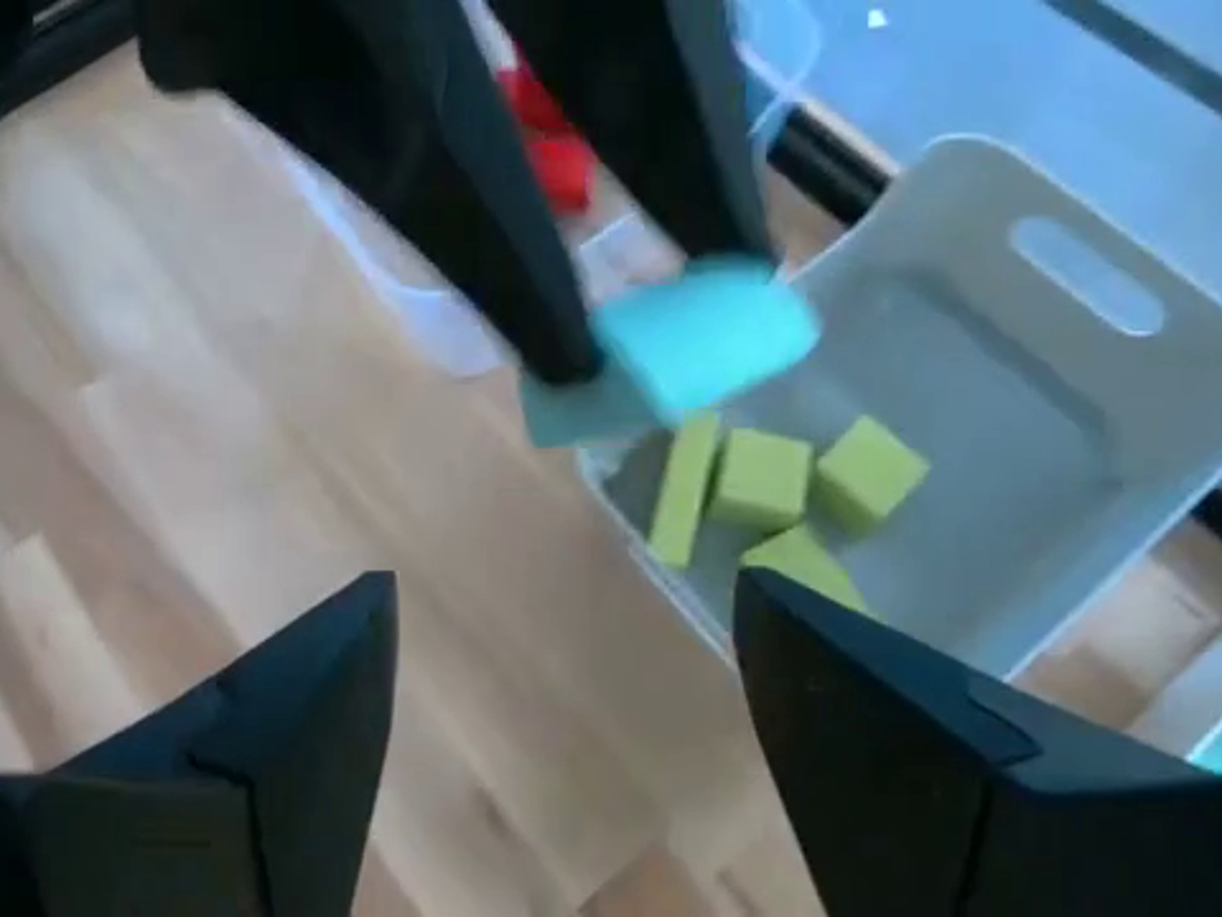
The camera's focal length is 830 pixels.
(1) In the real world, how wide is the yellow-green cube near (869,469)?
A. 0.04m
B. 0.02m
C. 0.08m
D. 0.16m
Solution: A. 0.04m
(2) Camera-to-yellow-green rectangular block near (681,495) range?
A. 0.44m
B. 0.30m
Solution: B. 0.30m
(3) In three-dimensional space, how far apart are the yellow-green rectangular block near (681,495) and the yellow-green cube near (869,469)?
A. 0.23m
B. 0.42m
C. 0.07m
D. 0.13m
Solution: C. 0.07m
